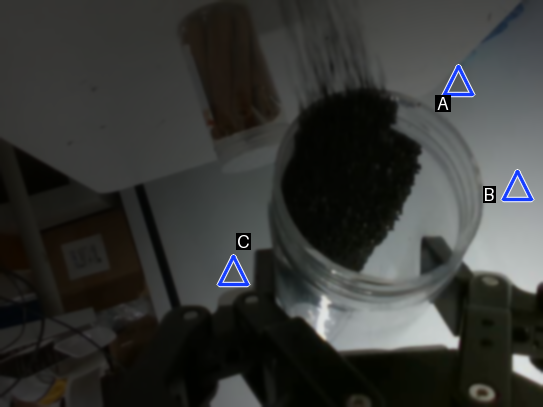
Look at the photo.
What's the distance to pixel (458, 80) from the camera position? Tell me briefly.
About 108.7 cm.

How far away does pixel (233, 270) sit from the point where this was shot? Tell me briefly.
115.9 cm from the camera.

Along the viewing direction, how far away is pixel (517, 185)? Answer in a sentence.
The camera is 107.1 cm from pixel (517, 185).

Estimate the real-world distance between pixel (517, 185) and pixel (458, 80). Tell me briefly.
Roughly 24.9 cm in a straight line.

